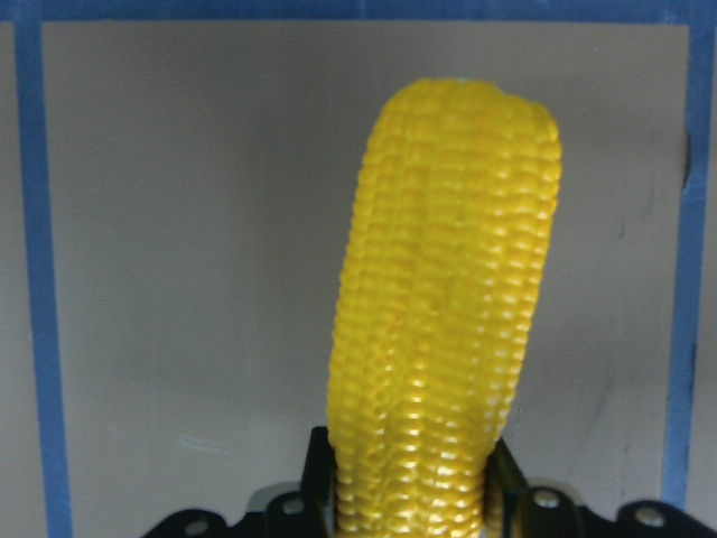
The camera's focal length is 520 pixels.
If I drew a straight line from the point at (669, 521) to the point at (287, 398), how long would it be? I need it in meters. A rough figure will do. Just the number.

0.13

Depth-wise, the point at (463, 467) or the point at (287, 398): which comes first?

point at (463, 467)

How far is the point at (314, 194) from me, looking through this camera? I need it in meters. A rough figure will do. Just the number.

0.19

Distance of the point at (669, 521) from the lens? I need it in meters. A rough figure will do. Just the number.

0.10

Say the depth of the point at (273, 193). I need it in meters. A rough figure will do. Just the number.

0.19

